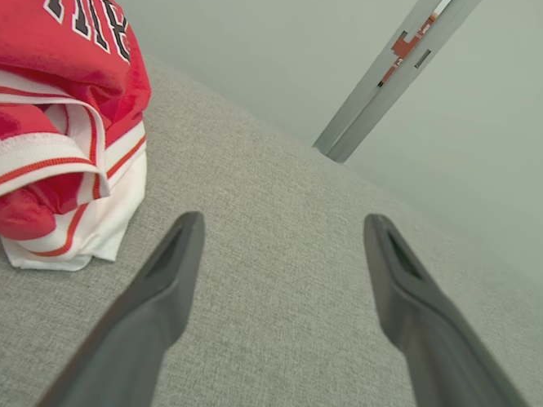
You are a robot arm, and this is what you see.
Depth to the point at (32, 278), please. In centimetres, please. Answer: Approximately 18.6 cm.
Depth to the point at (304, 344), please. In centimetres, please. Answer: Approximately 24.1 cm.
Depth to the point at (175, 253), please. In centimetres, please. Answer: Approximately 9.0 cm.
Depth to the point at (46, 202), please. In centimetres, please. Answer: Approximately 17.7 cm.
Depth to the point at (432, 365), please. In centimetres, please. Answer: Approximately 6.8 cm.
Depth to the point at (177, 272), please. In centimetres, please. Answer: Approximately 8.4 cm.
